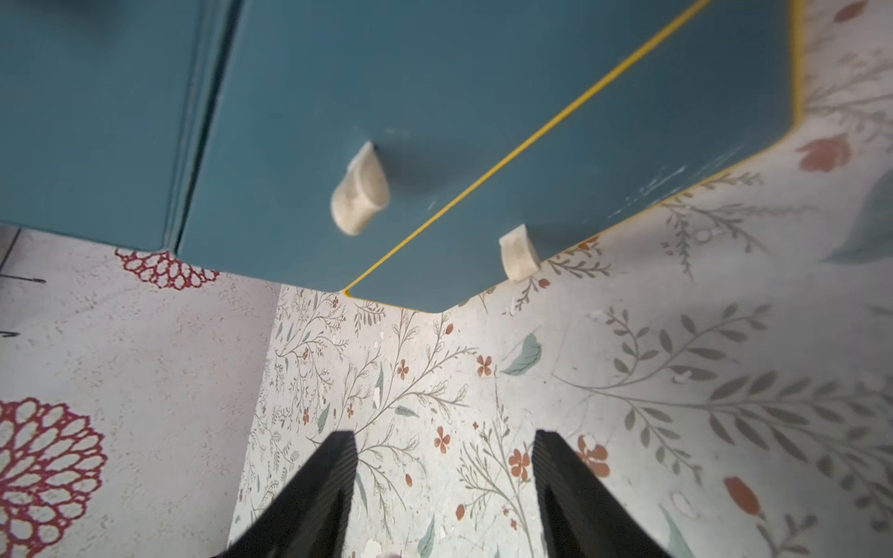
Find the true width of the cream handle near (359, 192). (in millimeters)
19 millimeters
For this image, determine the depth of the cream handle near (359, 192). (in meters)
0.080 meters
